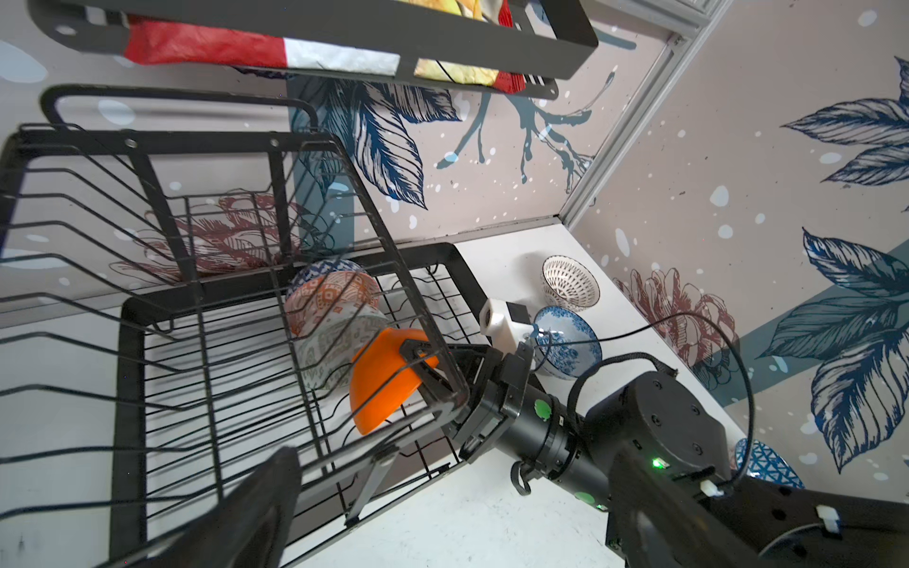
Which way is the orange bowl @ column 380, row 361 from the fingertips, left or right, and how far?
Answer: 6.2 cm to the left
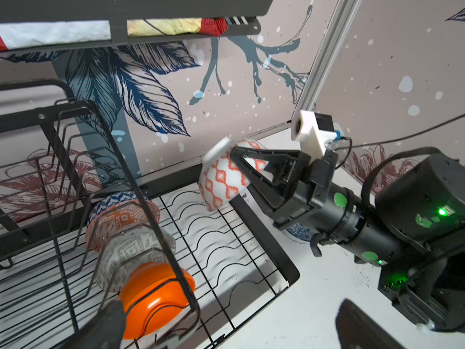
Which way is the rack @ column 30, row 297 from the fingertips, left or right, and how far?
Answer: 30.5 cm to the left
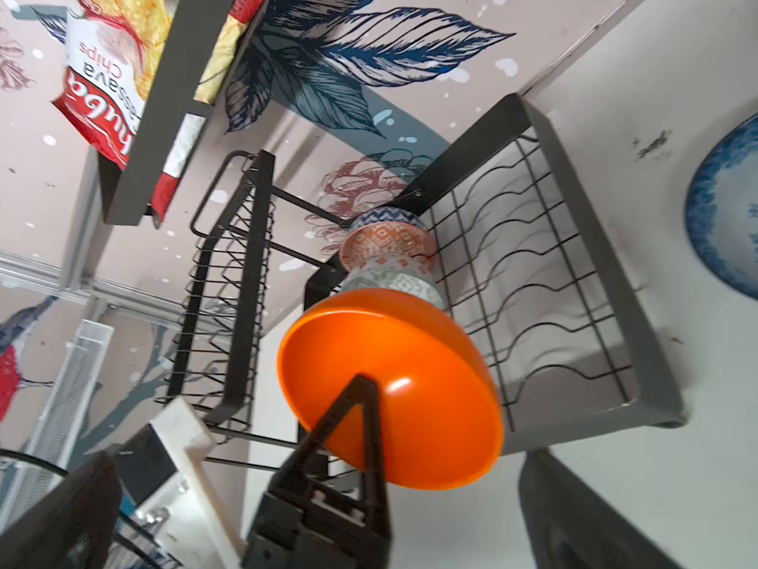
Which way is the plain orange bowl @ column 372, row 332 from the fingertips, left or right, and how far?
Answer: 3.4 cm to the right
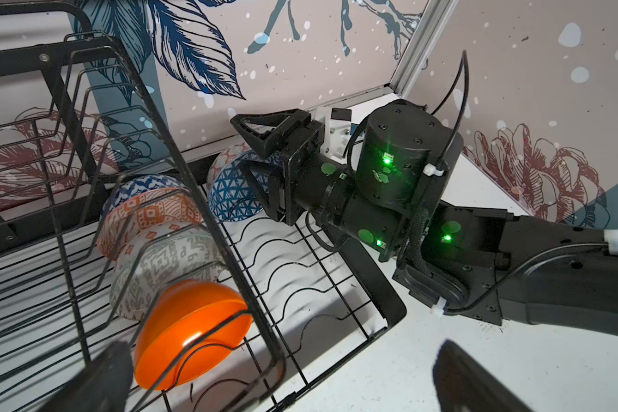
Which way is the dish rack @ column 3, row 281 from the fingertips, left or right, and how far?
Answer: 31.1 cm to the left
